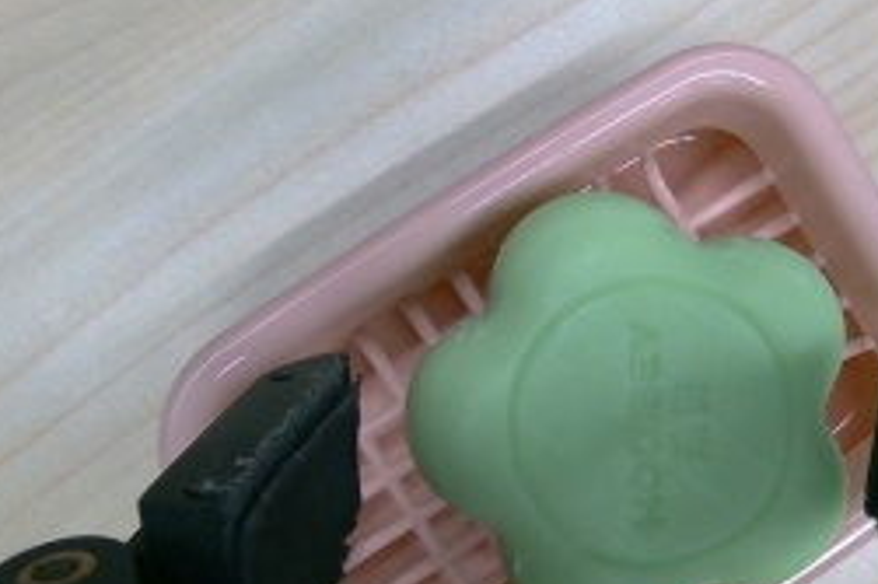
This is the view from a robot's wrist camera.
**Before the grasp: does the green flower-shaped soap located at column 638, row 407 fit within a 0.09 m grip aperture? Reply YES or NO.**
YES

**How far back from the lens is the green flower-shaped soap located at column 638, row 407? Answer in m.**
0.102 m

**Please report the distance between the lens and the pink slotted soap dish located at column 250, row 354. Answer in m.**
0.121 m

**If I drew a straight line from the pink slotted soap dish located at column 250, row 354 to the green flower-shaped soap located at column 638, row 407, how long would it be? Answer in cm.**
6.3 cm

